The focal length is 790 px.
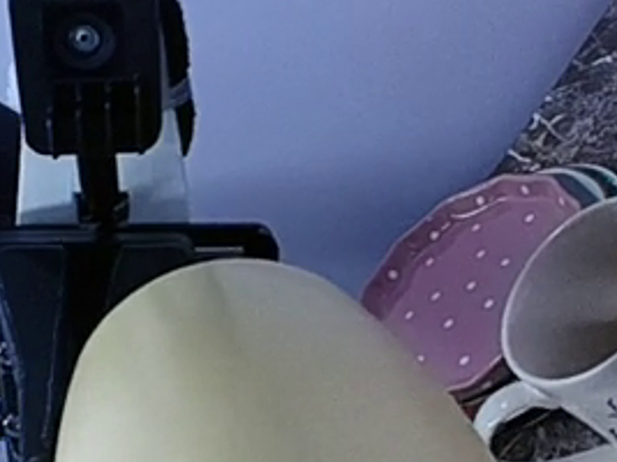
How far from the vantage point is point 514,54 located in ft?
2.50

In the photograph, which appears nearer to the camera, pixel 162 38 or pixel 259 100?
pixel 162 38

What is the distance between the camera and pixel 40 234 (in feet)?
0.66

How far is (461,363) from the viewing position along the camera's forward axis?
0.50 m

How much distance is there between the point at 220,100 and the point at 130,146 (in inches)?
20.09

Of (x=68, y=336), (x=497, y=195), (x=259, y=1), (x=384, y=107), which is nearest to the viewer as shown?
(x=68, y=336)

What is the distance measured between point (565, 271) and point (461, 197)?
0.25m

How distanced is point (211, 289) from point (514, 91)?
69.5 cm

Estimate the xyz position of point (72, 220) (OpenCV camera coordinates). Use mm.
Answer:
(-66, -3, 215)

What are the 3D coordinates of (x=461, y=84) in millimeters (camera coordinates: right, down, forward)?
(149, -141, 752)

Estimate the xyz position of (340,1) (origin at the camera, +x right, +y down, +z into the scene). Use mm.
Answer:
(32, -210, 707)

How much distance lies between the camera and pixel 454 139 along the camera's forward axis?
0.76m

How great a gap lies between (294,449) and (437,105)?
2.247 ft

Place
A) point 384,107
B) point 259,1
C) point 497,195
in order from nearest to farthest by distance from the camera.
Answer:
point 497,195
point 259,1
point 384,107

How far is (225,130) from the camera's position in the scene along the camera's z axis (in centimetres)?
70.6

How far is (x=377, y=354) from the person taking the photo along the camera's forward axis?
0.12 meters

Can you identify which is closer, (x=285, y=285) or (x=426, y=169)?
(x=285, y=285)

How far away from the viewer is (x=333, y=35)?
2.335 ft

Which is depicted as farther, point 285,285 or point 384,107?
point 384,107

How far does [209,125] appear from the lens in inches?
27.63

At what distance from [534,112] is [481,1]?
12.5 cm

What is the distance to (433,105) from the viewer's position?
750 millimetres

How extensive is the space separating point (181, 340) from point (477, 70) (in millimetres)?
687
